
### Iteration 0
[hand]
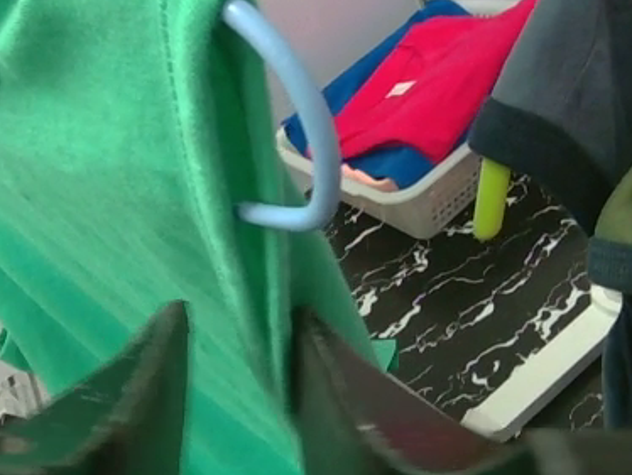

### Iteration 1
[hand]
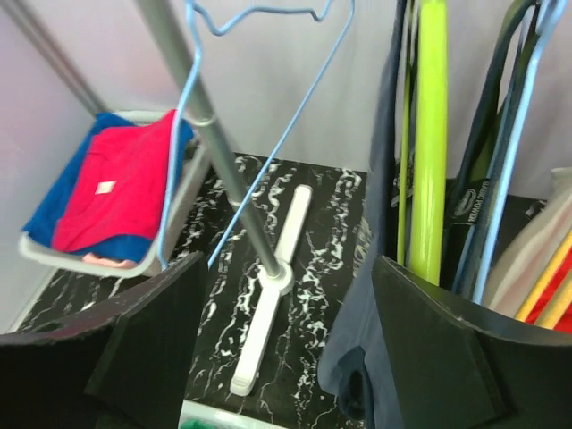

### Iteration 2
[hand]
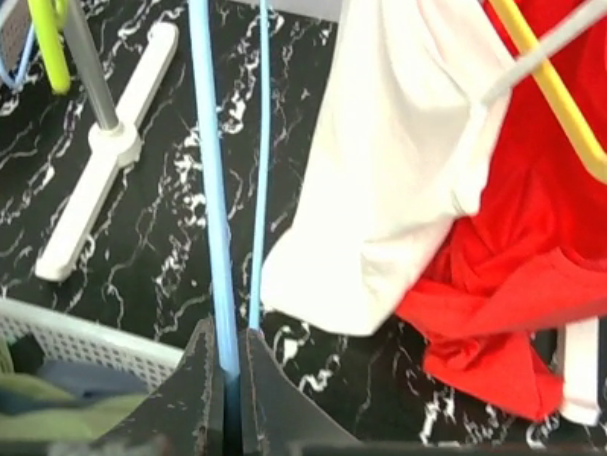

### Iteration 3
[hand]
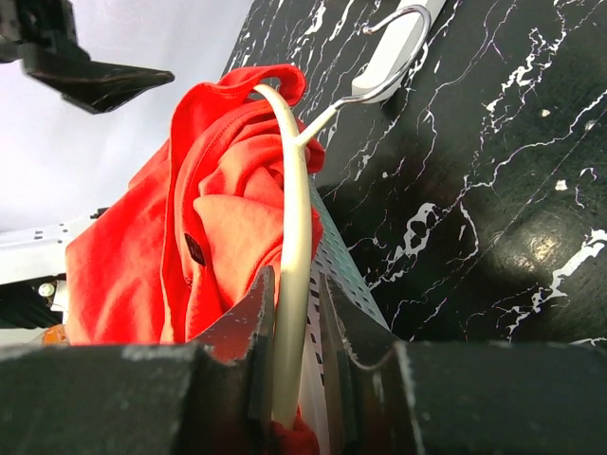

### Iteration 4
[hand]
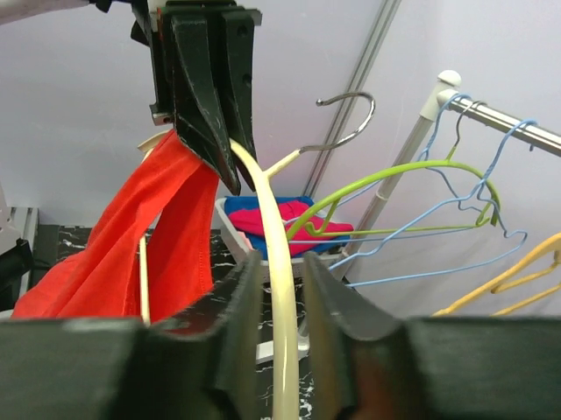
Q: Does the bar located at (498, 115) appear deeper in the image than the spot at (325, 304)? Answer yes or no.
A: Yes.
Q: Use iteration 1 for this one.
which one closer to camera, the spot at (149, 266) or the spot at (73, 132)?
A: It looks like the spot at (149, 266) is nearer.
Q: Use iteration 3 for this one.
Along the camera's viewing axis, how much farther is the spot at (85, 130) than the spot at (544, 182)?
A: I'd say 47 cm.
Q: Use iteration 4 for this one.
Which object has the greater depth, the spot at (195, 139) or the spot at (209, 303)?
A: The spot at (195, 139), I'd say.
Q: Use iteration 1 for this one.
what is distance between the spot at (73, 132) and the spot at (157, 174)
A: Best guess: 30 cm.
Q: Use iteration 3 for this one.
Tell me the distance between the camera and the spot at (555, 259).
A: 21 cm, roughly.
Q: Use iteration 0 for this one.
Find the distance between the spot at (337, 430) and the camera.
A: About 8 cm from the camera.
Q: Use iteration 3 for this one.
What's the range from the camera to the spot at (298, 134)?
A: 19 cm.
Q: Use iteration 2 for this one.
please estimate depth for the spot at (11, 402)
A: Around 41 cm.
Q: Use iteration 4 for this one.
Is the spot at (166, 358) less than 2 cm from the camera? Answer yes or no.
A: No.
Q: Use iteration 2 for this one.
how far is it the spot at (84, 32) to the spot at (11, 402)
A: About 33 cm apart.
